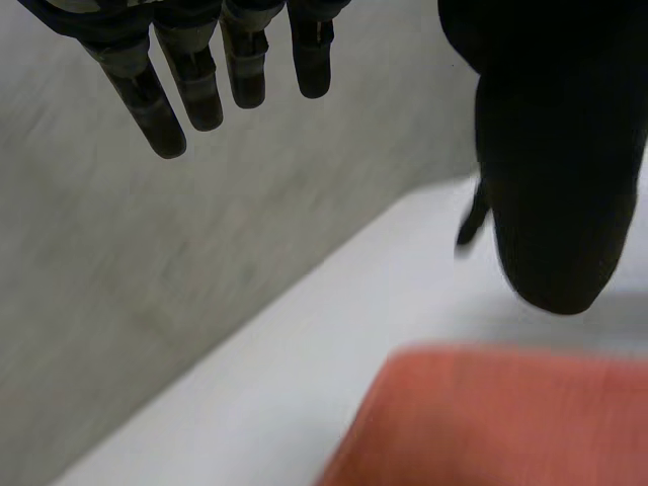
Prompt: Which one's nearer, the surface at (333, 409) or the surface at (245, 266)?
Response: The surface at (333, 409) is closest.

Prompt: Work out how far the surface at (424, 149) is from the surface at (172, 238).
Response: About 69.1 cm apart.

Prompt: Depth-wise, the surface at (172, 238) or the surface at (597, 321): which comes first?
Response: I'd say the surface at (597, 321).

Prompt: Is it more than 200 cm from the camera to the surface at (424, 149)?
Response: Nope.

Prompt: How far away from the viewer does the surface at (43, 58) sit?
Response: About 54.4 cm from the camera.

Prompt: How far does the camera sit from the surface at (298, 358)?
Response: Looks like 49.4 cm.

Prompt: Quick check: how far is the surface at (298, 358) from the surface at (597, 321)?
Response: Straight line: 31.9 cm.

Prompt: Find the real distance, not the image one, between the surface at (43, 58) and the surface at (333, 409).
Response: Estimated: 59.9 cm.

